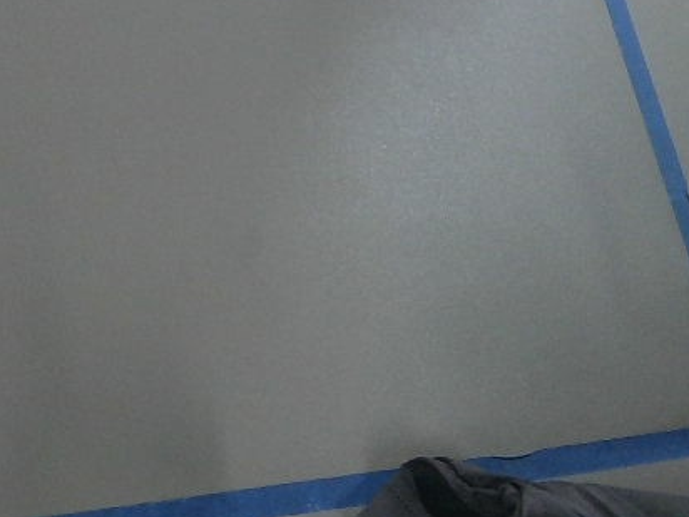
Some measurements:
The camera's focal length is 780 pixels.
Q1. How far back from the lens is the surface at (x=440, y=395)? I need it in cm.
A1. I'd say 27.3cm.

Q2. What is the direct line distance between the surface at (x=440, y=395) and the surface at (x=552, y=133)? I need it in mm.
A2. The distance is about 120mm.

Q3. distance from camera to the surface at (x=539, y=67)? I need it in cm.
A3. It's 32.9cm away.

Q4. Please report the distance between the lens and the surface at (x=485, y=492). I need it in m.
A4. 0.260m.

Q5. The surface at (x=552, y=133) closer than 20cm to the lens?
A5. no

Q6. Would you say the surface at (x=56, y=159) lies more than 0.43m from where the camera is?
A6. no

